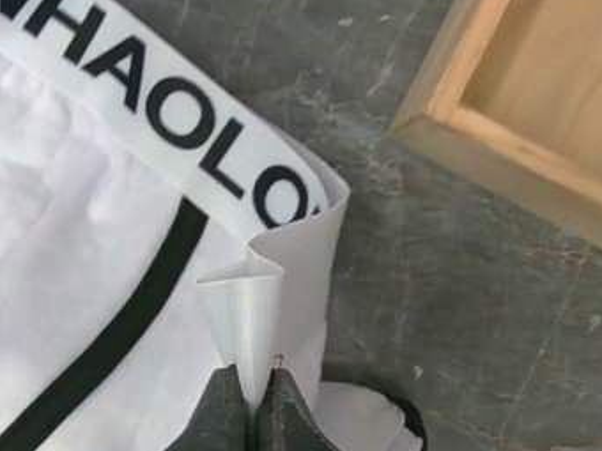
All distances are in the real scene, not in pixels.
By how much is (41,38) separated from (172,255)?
72mm

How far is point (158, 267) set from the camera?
0.22 m

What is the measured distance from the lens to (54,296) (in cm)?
22.1

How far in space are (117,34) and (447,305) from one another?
0.13 meters

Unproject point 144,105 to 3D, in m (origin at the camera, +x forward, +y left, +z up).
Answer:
(0.218, 0.044, 0.033)

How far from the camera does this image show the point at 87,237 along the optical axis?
0.23m

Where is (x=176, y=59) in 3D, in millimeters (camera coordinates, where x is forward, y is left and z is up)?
(217, 35, 46)

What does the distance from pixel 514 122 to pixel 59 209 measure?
13.9cm

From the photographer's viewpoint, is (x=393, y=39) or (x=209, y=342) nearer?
(x=209, y=342)

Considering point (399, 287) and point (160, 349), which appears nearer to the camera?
point (160, 349)

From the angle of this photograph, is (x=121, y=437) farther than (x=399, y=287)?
No

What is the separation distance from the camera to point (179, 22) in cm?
23.3

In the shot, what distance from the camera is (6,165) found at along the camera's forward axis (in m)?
0.23

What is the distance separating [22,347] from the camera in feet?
0.71

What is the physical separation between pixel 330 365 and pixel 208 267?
50 millimetres

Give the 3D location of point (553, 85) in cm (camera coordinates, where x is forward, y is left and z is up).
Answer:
(23.8, -7.5, 4.1)

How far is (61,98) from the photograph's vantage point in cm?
22.8

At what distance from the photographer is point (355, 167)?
23.7 centimetres

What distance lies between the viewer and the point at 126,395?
0.695ft

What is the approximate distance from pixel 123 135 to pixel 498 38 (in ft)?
0.38

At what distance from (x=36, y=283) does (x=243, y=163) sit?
0.233 feet
